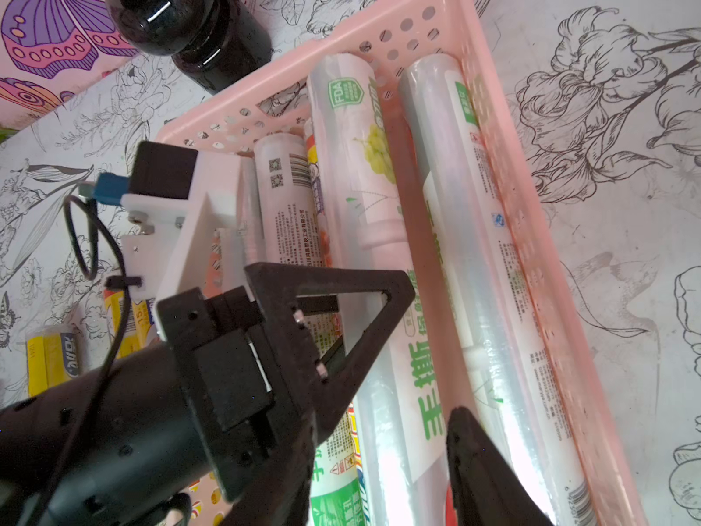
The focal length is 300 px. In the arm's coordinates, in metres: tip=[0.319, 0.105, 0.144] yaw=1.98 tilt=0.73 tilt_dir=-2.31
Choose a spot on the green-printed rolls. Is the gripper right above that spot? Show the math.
Green-printed rolls: pixel (422, 364)
Where the gripper would land: (425, 387)
Offset right in the image ≈ -0.001 m
Offset up in the image ≈ 0.011 m
Image right, in the arm's axes = (cos(yaw), sin(yaw)) = (cos(1.98), sin(1.98)) = (-0.398, 0.917)
Image up, in the arm's axes = (-sin(yaw), cos(yaw)) = (-0.917, -0.398)
Move = offset right × image right + offset up × image up = -0.001 × (-0.398, 0.917) + 0.011 × (-0.917, -0.398) = (-0.010, -0.005) m
Target = tip + move = (0.319, 0.105) + (-0.010, -0.005) = (0.309, 0.100) m
Distance to move = √((-0.010)² + (-0.005)²) = 0.011 m
Lined up (within 0.02 m)? 0.011 < 0.02, so yes
